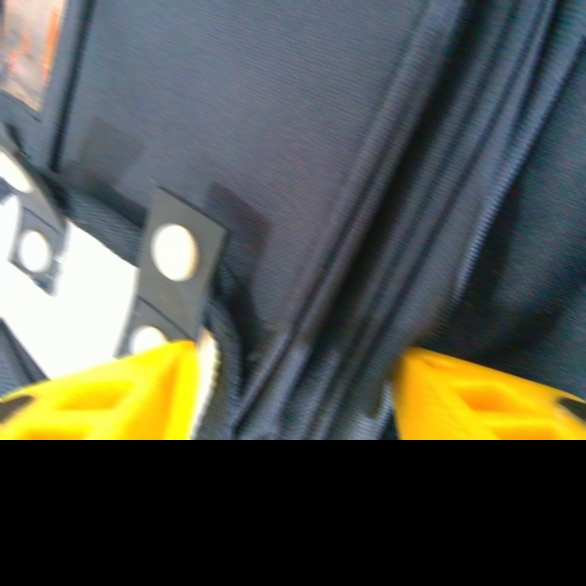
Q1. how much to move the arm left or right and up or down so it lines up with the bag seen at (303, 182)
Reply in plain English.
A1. About 2 mm right and 43 mm up.

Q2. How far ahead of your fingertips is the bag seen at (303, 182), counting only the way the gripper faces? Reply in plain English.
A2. Around 18 mm forward.

